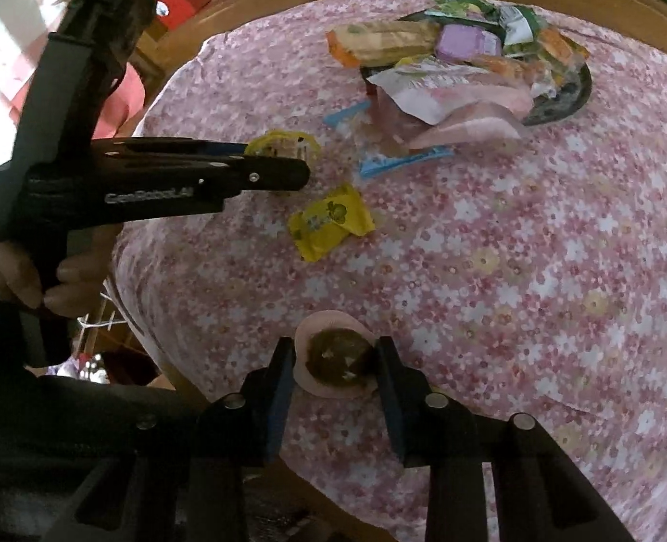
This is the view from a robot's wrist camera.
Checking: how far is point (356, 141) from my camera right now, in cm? 15.3
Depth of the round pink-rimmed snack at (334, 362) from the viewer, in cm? 11.2
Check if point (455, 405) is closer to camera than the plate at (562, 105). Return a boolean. true
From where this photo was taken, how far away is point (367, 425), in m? 0.104
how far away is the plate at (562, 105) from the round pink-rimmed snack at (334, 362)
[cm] 19.9
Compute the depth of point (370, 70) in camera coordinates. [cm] 17.6
